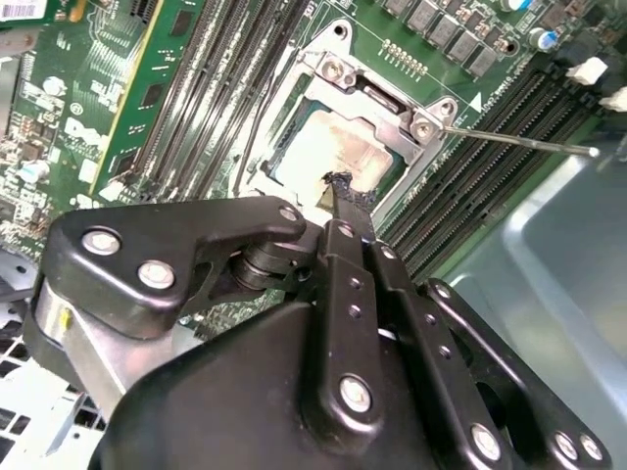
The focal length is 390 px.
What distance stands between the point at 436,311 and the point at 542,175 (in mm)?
125

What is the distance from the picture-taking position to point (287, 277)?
0.368 ft

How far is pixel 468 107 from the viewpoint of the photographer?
168 mm

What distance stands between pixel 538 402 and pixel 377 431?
0.050 meters

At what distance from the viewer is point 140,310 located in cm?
6.5

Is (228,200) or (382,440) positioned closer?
(382,440)

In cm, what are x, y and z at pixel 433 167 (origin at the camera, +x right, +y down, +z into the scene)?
(5.7, -3.1, 18.3)

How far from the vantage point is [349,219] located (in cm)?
13.5

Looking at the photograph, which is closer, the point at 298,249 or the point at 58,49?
the point at 298,249

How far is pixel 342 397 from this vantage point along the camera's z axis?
6.1cm

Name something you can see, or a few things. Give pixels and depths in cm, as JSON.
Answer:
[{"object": "thin locking lever", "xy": [519, 141], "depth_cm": 12.6}]

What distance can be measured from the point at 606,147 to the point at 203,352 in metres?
0.188

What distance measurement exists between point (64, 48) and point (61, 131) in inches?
1.48

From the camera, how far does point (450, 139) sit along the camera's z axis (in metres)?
0.176

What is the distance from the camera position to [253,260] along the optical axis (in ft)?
0.351

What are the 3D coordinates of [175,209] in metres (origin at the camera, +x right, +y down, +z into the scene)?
(-0.032, -0.006, 0.090)

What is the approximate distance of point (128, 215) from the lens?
8.0 centimetres

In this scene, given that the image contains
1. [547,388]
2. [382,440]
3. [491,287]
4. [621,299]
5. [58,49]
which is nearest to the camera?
[382,440]
